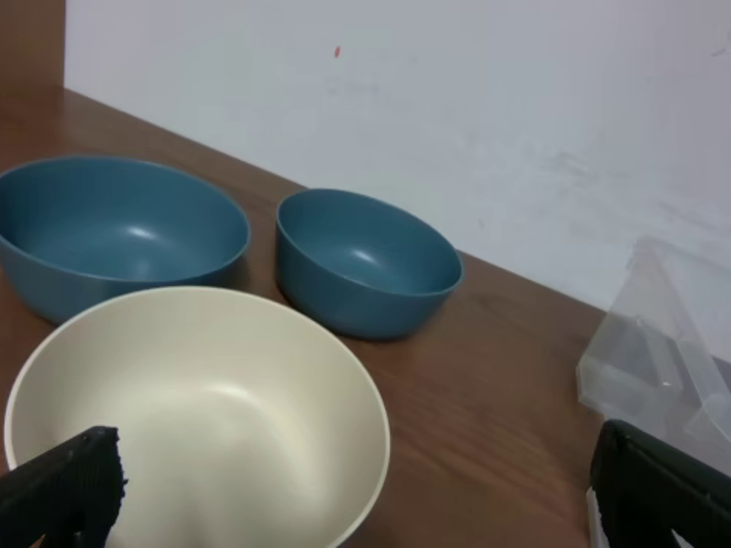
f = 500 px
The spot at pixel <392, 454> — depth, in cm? 31.8 cm or so.
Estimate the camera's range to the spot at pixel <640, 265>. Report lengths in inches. Somewhere near 14.5 in.
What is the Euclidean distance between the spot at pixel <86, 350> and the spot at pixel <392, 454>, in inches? That's roughly 7.5 in.
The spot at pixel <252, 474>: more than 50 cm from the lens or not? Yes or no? No
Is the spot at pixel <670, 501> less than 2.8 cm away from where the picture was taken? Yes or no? No
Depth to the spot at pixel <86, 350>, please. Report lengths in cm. It's about 24.7 cm away.
